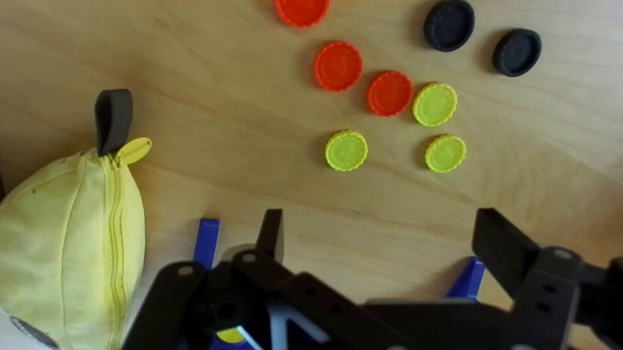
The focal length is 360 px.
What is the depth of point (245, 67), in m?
0.228
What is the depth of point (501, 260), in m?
0.137
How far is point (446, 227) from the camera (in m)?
0.333
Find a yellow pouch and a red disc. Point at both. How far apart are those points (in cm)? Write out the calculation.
Yellow pouch: pixel (72, 215), depth ~ 21.8 cm
Red disc: pixel (338, 64), depth ~ 23.1 cm
Offset in the image plane ~ 19.0 cm
Depth offset = 23.1 - 21.8 = 1.3 cm
Distance = sqrt(offset in the image plane**2 + depth offset**2) = sqrt(19.0**2 + 1.3**2) = 19.0 cm
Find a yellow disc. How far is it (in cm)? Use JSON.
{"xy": [435, 103], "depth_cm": 25.7}
